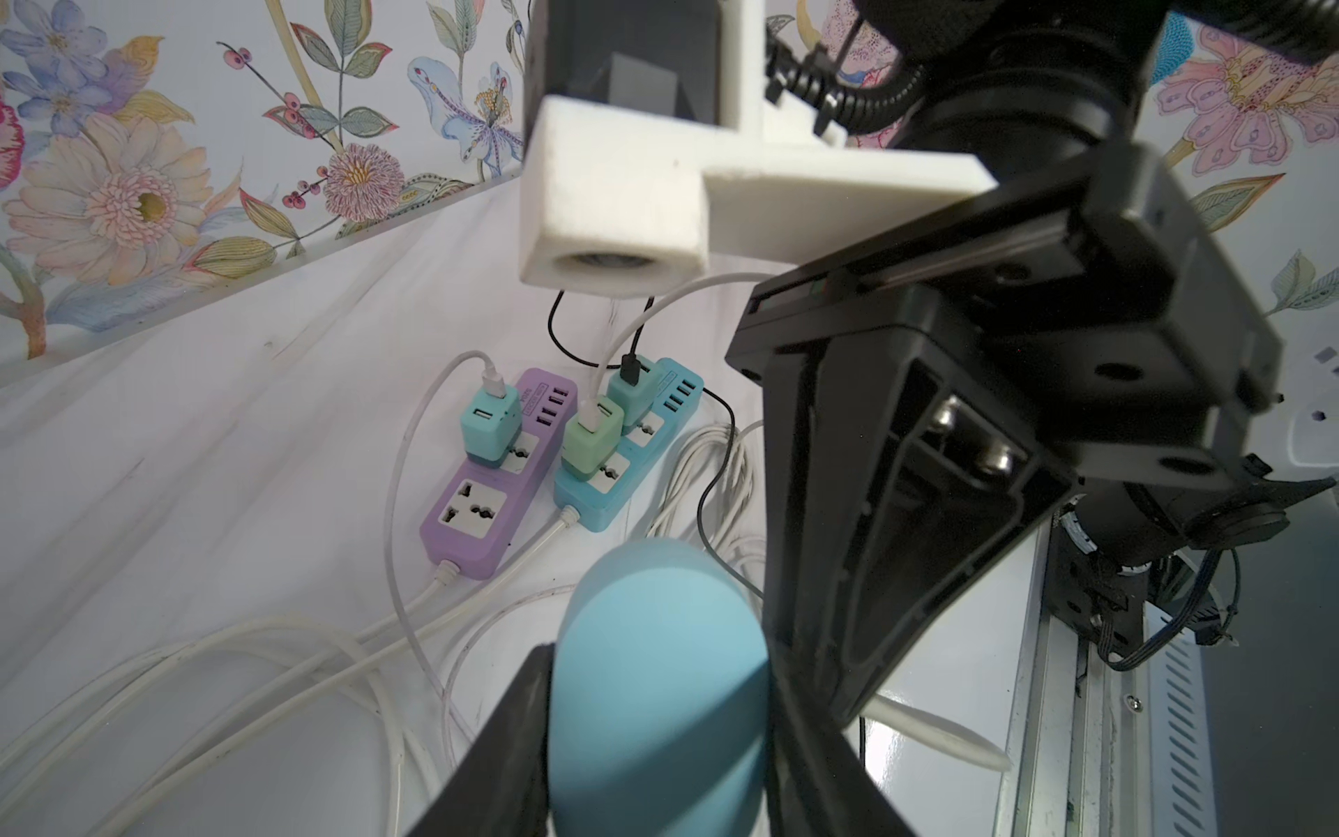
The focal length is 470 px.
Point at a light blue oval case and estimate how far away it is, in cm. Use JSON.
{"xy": [657, 695], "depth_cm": 7.7}
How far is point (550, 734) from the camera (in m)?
0.074
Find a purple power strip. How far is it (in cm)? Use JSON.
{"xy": [467, 530], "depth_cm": 30.6}
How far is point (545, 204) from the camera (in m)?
0.070
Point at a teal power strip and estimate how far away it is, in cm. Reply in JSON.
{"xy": [597, 495], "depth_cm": 33.7}
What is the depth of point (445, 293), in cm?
47.7
